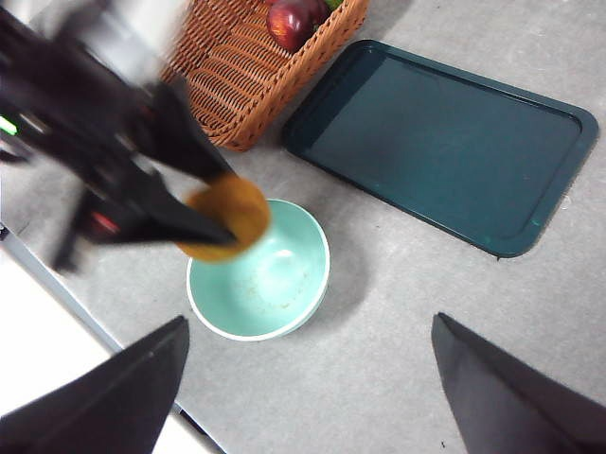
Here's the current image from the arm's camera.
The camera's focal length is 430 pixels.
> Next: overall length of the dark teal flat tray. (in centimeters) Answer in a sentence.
At its longest, the dark teal flat tray measures roughly 27.1 centimetres.
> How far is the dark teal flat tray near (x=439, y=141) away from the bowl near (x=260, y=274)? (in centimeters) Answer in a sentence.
Measured in 3D, the distance from the dark teal flat tray to the bowl is 21.4 centimetres.
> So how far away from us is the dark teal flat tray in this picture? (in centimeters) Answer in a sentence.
The dark teal flat tray appears at a camera distance of 41.2 centimetres.
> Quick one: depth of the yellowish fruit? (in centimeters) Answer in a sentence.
The yellowish fruit lies at roughly 26.8 centimetres from the camera.
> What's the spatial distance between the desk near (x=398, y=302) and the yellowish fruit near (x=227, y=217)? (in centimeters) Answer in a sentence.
The distance of the desk from the yellowish fruit is about 17.0 centimetres.
